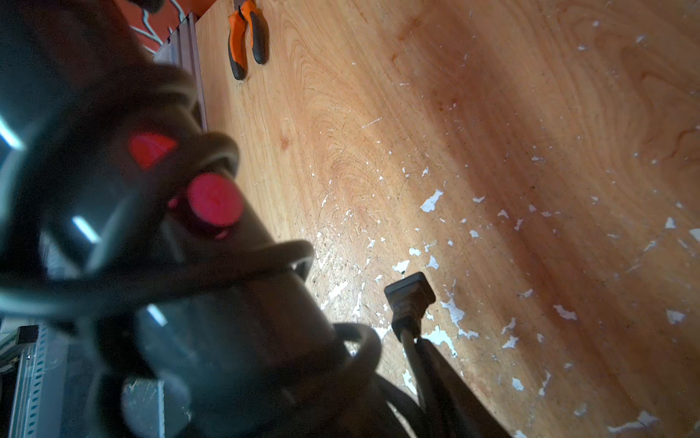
Query: distance camera the spot at pixel [436, 98]
(in inches) No need to be exact. Answer in JSON.
Result: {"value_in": 8}
Query: Judging from the image, how far is the spot at pixel [427, 388] from the spot at pixel [374, 65], in inches? No need to be exact. Answer in JSON.
Result: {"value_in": 10}
Query: Camera distance of the spot at pixel [419, 174], in inches? No need to be exact. Answer in JSON.
Result: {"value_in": 8}
